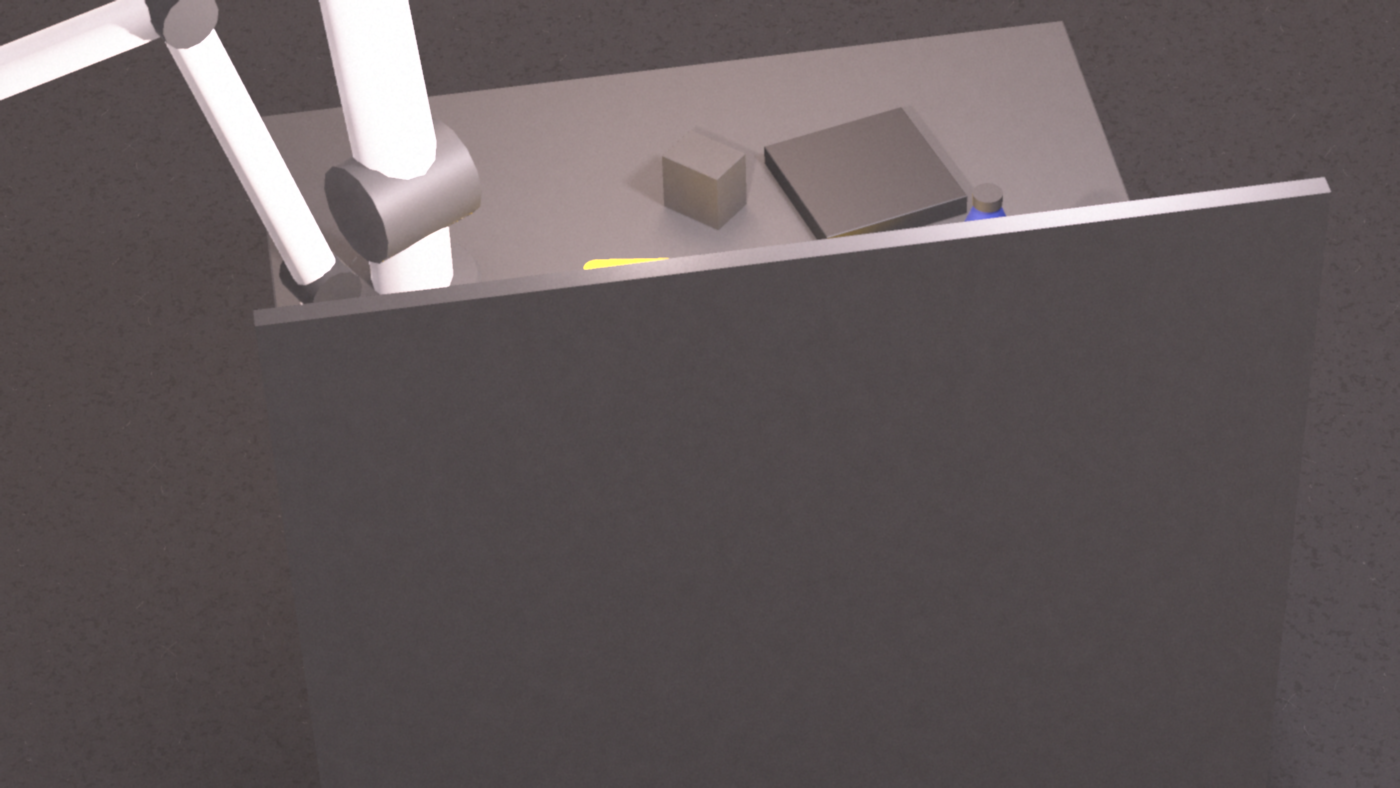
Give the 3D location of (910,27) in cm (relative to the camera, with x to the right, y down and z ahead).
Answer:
(28.9, -50.3, 526.8)

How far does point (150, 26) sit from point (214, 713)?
1.19 metres

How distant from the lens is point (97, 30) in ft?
11.17

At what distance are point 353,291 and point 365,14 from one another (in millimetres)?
272

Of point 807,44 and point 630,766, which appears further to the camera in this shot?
point 807,44

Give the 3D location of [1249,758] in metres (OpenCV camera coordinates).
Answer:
(0.535, 0.355, 3.737)

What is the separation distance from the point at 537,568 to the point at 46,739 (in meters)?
1.14

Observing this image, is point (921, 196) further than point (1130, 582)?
Yes

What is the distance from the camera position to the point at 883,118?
406.9 centimetres

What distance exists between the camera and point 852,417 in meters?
3.34

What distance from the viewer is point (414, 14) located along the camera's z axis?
5321mm

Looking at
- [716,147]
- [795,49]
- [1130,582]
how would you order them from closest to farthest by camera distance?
[1130,582], [716,147], [795,49]

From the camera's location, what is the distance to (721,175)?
12.923 ft

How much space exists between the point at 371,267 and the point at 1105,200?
0.77 m

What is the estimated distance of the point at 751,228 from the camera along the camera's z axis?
398.2 cm

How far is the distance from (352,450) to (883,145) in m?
0.95

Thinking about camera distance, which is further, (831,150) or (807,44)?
(807,44)

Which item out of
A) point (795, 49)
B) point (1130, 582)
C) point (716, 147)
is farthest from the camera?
point (795, 49)

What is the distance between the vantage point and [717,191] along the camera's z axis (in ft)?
12.94

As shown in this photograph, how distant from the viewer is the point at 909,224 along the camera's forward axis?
3.97 meters

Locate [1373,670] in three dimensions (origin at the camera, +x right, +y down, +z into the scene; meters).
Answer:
(0.766, 0.315, 4.371)

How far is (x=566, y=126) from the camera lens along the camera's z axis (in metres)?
4.11

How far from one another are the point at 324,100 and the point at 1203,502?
2.02 metres
